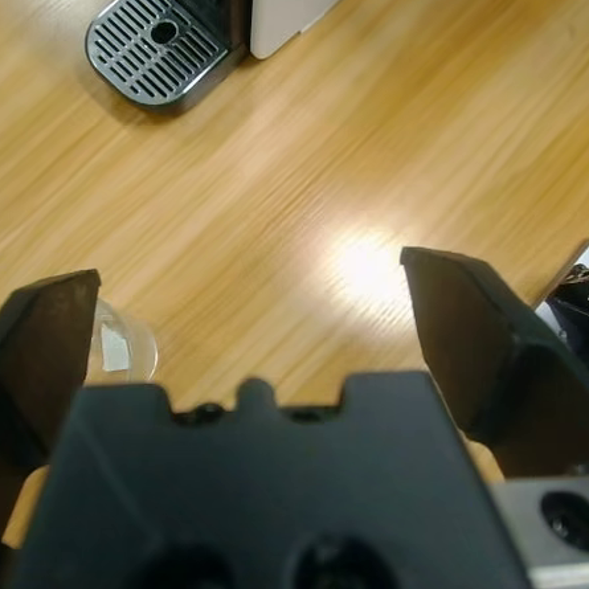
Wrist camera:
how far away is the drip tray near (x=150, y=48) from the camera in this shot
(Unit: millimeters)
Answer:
271 mm
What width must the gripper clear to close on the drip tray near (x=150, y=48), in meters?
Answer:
0.086 m
